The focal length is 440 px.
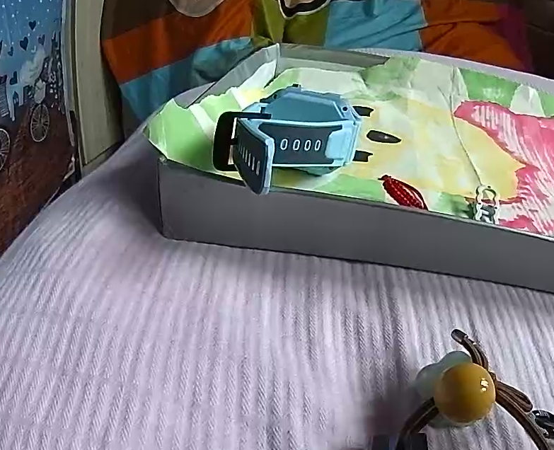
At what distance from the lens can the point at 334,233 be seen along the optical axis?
0.541ft

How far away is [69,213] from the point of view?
0.18 metres

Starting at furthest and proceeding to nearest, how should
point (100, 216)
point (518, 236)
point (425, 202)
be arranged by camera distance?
point (425, 202) > point (100, 216) > point (518, 236)

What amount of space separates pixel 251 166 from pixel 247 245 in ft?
0.14

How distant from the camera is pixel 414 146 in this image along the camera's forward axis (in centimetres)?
27.3

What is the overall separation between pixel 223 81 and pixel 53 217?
0.446 ft

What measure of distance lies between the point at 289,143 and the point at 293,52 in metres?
0.21

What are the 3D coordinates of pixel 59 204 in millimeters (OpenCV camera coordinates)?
(-110, -16, 200)

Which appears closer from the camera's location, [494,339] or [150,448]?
[150,448]

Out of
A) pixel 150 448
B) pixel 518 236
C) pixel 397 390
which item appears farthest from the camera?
pixel 518 236

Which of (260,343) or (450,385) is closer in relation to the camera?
(450,385)

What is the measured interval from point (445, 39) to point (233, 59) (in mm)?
583

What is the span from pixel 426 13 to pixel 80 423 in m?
1.34

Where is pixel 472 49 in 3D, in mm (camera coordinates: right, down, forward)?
(504, -529, 1085)

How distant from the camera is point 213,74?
3.778 feet

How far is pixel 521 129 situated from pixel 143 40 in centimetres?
113.1

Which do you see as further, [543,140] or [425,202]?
[543,140]

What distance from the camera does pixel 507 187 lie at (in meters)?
0.24

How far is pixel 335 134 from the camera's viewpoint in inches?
7.65

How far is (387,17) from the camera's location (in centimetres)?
114.2

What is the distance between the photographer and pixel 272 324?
0.14m

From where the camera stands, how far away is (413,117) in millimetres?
318

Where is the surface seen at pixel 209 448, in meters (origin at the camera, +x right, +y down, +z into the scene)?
(-0.020, 0.056, 0.102)
